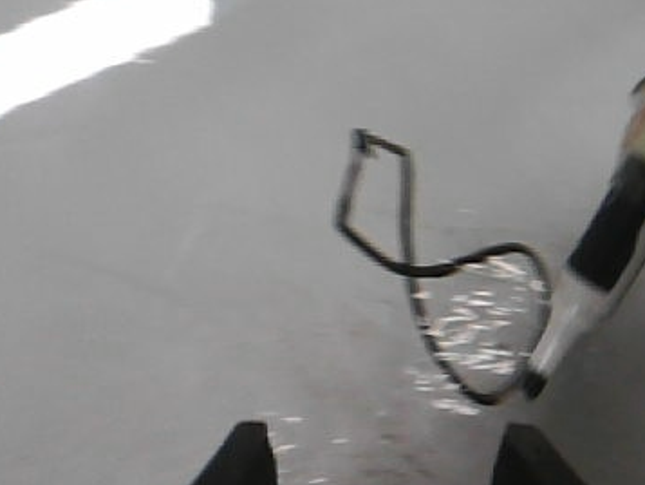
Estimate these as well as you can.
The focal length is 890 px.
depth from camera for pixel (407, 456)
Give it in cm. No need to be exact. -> 24
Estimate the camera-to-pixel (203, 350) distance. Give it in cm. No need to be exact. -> 23
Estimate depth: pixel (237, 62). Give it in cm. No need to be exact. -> 27
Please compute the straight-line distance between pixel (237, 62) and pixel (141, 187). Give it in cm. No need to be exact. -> 5
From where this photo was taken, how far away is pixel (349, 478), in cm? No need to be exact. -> 24
